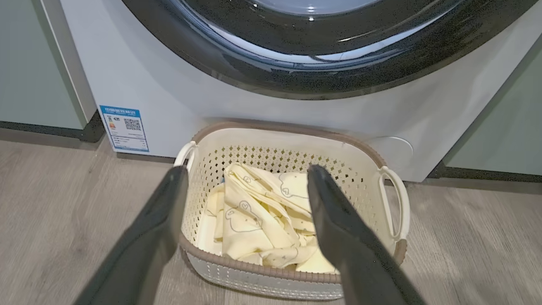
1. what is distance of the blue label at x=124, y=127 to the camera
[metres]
About 0.528 m
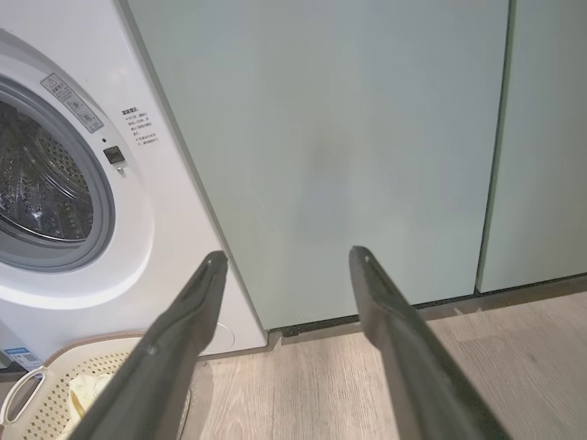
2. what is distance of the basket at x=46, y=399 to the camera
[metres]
About 0.549 m
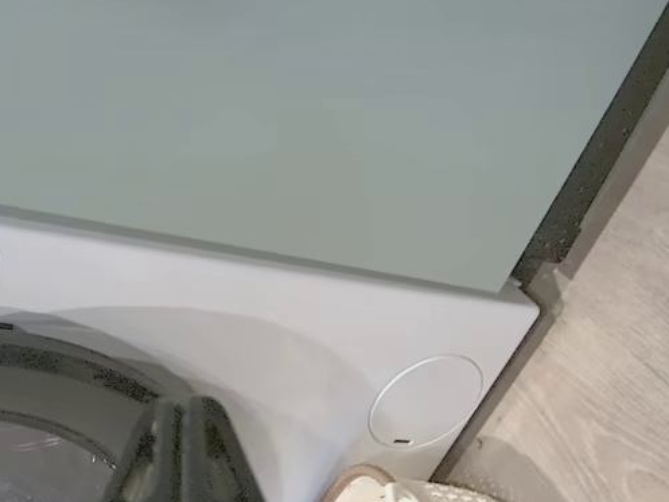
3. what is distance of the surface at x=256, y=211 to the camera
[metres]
About 0.467 m
